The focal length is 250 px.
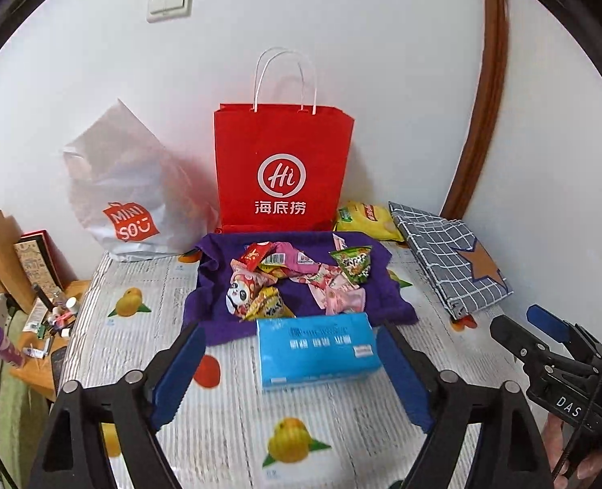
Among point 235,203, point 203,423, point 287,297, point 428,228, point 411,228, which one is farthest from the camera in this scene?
point 428,228

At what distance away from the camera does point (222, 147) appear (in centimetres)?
37.0

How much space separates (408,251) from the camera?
558 mm

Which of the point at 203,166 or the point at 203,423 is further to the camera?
the point at 203,166

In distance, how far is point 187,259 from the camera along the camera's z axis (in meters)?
0.455

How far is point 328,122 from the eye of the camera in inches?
14.56

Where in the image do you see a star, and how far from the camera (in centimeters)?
(483, 264), 52.1 centimeters

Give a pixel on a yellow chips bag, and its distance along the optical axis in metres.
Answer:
(370, 219), 0.568 metres

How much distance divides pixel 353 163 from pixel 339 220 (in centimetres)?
15.9

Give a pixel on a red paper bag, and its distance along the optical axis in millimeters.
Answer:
[281, 168], 417 millimeters

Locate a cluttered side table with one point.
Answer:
[57,340]

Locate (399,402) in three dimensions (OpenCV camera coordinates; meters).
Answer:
(0.145, 0.224, 0.285)

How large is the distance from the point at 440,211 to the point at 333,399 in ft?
2.304

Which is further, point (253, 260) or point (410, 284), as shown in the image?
point (410, 284)

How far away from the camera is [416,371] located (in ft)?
0.238

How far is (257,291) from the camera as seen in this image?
374mm

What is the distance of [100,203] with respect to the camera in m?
0.318

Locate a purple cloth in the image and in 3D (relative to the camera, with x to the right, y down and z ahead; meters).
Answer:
(215, 310), at (-0.137, 0.104, 0.370)

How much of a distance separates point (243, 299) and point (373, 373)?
0.734 feet

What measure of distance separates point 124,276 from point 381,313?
0.479 meters

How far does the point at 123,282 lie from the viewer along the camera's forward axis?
38.4cm

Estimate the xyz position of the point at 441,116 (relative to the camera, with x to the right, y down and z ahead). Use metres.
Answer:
(0.383, -0.351, 0.530)

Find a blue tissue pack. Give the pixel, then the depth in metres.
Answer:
(316, 348), 0.285 metres
